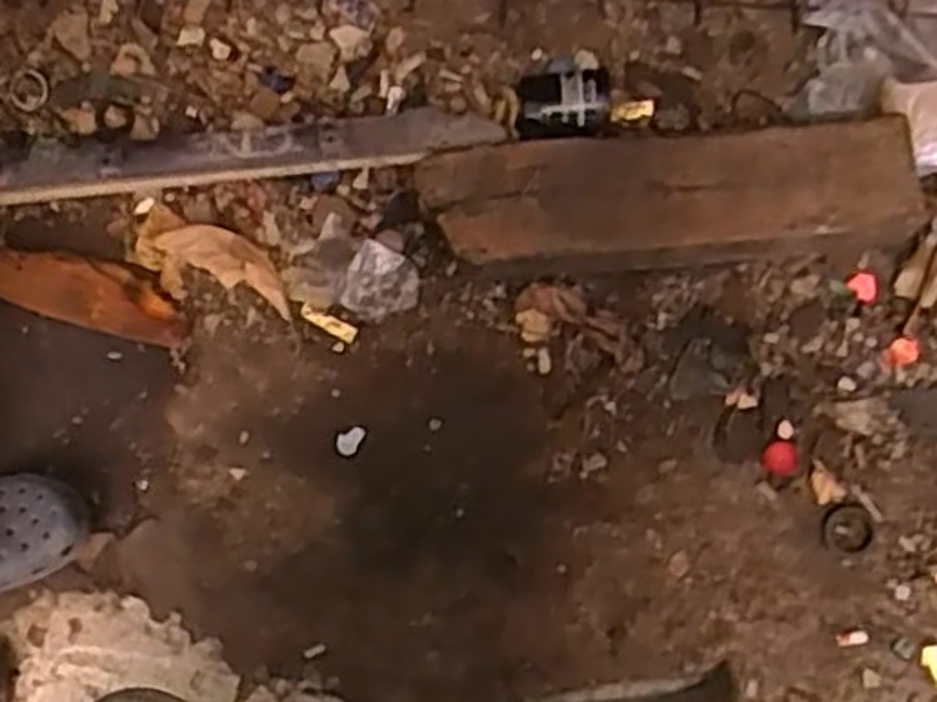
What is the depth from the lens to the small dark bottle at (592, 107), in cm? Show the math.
Opposite edges: (515, 109), (656, 101)
True span across the view ≈ 13.9 cm
Apparent span = √((656 - 515)² + (109 - 101)²) = 141 px
Focal length ≈ 1100 px
Depth = focal length × true span / apparent span = 1100 × 13.9 / 141 = 108.4 cm
